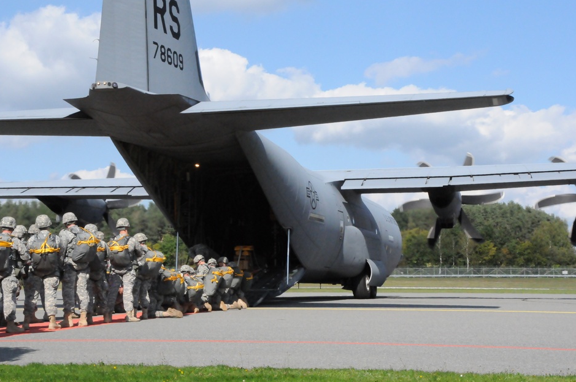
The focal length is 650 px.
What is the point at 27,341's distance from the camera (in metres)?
9.05

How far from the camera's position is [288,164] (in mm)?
16218

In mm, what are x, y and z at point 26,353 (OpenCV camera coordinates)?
(-3117, 1935, 7769)

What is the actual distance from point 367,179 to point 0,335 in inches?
483

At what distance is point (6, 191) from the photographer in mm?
21629

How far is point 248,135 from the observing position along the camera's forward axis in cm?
1428

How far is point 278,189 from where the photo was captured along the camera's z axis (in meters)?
15.5

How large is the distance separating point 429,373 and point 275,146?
10445 millimetres

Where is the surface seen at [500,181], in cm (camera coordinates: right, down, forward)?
(575, -25, 1773)

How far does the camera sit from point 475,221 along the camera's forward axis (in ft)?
184

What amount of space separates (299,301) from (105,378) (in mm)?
14008

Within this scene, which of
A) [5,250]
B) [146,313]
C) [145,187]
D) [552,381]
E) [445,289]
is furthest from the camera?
[445,289]

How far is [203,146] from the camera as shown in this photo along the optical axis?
15.0 meters

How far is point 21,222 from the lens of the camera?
26.1m

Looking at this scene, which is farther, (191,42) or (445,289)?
(445,289)

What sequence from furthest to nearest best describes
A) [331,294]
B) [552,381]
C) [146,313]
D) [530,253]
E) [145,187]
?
[530,253] > [331,294] > [145,187] > [146,313] > [552,381]

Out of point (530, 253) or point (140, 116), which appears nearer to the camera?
point (140, 116)

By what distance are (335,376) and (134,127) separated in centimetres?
850

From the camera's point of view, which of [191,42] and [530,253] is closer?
[191,42]

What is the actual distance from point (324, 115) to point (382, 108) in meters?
1.13

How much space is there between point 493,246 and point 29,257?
50.3 metres

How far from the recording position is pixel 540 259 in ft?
183

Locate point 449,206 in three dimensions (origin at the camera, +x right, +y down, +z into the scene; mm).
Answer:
(4973, 473, 20213)
